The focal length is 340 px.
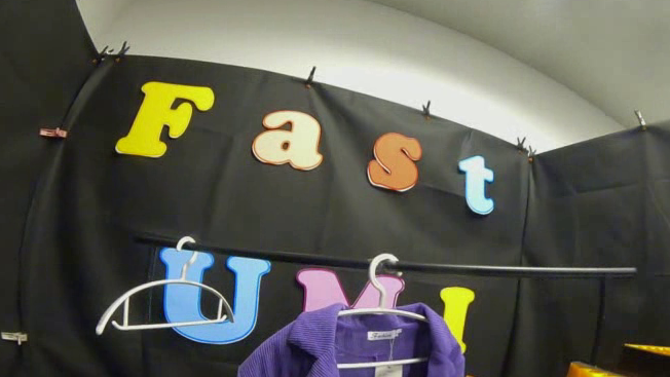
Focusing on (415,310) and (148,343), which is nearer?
(415,310)

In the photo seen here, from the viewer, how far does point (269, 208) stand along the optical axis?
3.253 ft

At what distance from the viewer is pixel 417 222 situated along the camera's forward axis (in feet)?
3.597

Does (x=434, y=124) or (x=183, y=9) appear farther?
(x=183, y=9)

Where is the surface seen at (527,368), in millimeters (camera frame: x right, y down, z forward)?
(695, 735, 876)

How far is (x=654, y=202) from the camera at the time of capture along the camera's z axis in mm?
755

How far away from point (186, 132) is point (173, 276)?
0.525m

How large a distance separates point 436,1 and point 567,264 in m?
2.151

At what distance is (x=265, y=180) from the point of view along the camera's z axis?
102.1cm

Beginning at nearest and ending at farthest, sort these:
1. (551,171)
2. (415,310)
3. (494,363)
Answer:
(415,310)
(494,363)
(551,171)

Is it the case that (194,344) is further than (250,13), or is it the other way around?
(250,13)

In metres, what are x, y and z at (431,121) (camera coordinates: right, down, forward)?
(0.388, -0.322, 1.295)

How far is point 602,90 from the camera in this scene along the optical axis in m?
2.114

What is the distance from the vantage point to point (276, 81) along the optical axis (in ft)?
3.876

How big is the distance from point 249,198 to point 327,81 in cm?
62.5

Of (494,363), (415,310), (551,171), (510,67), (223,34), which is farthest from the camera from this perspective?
(510,67)

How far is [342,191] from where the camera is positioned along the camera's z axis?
1074mm

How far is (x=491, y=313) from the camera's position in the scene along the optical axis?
39.64 inches

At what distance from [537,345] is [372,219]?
823mm

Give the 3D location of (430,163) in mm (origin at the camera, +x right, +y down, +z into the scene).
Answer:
(355, -111, 1202)

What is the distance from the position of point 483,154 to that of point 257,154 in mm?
912

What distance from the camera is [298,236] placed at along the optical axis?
0.982m

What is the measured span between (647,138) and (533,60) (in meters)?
1.658
